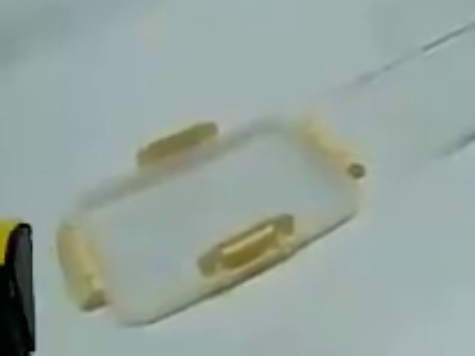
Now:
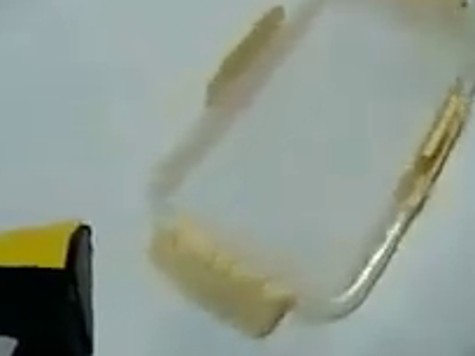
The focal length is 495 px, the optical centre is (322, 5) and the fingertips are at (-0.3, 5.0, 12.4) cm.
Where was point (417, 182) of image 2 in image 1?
[218, 270]
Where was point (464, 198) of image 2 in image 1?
[254, 302]
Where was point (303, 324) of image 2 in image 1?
[112, 318]
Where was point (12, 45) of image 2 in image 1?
[56, 75]
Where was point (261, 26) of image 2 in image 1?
[193, 130]
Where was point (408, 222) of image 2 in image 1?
[207, 296]
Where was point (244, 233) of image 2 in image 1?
[107, 252]
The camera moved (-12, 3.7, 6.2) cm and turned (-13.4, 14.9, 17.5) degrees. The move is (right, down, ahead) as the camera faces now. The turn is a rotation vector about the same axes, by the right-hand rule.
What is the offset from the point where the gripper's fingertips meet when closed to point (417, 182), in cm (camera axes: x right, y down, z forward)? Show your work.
Match in image 1: (218, 270)
Lens distortion: significant, but it mostly cancels in the depth
Without the rotation = (218, 270) rotated by (13.4, -14.9, -17.5) degrees = (161, 186)
Disparity in x = 161 - 417 = -256 px
Pixels from centre = 161 - 322 = -161 px
Depth = (focal length · move right - pixels from centre · move ahead) / disparity = (495 · (-12) - (-161) · 6.2) / (-256) = (-5940 - (-998.2)) / (-256) = -4941.8 / (-256) = 19.3 cm
Right of the camera ≈ 3.9 cm
Down from the camera ≈ 7.3 cm
From the fingertips = (right, down, depth) - fingertips = (3.9, 7.3, 19.3) - (-0.3, 5.0, 12.4) = (4.2, 2.3, 6.9) cm
Between the fingers? no
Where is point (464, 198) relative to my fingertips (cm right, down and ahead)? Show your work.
Match in image 1: (254, 302)
Lens distortion: significant, but it mostly cancels in the depth
Without the rotation = (254, 302) rotated by (13.4, -14.9, -17.5) degrees = (205, 197)
Disparity in x = 205 - 464 = -259 px
Pixels from centre = 205 - 322 = -117 px
Depth = (focal length · move right - pixels from centre · move ahead) / disparity = (495 · (-12) - (-117) · 6.2) / (-259) = (-5940 - (-725.4)) / (-259) = -5214.6 / (-259) = 20.1 cm
Right of the camera ≈ 6.3 cm
Down from the camera ≈ 8.6 cm
From the fingertips = (right, down, depth) - fingertips = (6.3, 8.6, 20.1) - (-0.3, 5.0, 12.4) = (6.6, 3.6, 7.7) cm
Between the fingers? no
